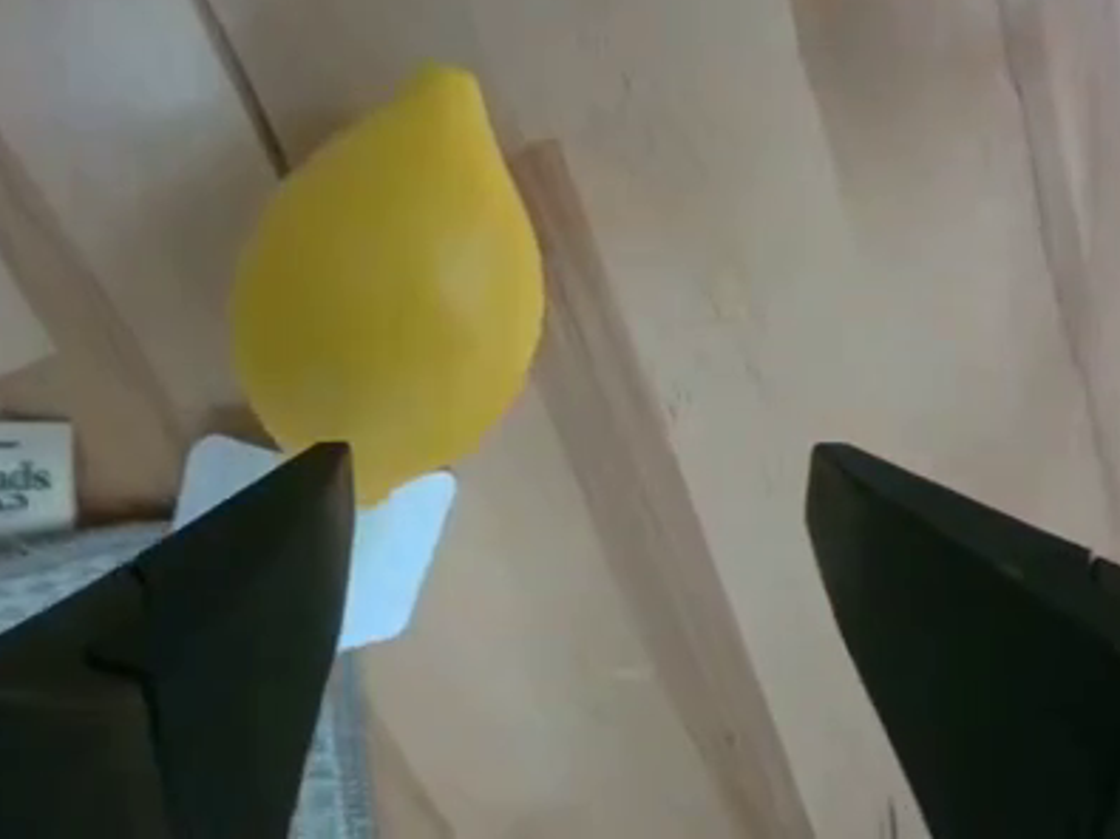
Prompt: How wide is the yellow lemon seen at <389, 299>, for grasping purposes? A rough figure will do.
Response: roughly 0.05 metres

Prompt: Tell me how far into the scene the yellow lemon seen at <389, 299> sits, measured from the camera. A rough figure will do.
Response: roughly 0.13 metres

